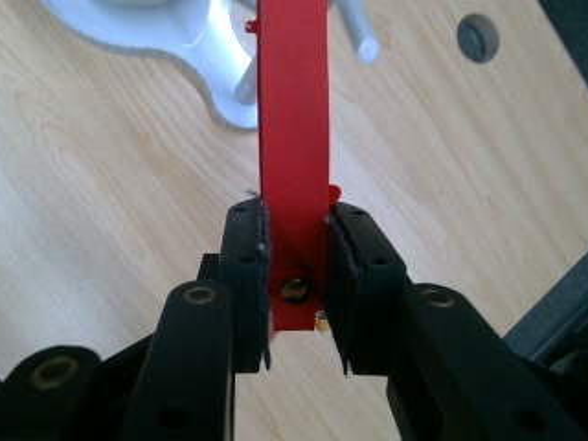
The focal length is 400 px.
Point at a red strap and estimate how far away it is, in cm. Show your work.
Location: (291, 26)
Edges: (260, 166), (327, 164)
Size in pixels = sqrt((327 - 260)**2 + (166 - 164)**2) = 67 px
Actual size ~ 1.6 cm
Depth = focal length * actual size / size in pixels = 400 * 1.6 / 67 = 9.6 cm
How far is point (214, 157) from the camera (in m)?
0.331
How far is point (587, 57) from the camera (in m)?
1.243
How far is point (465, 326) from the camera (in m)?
0.064
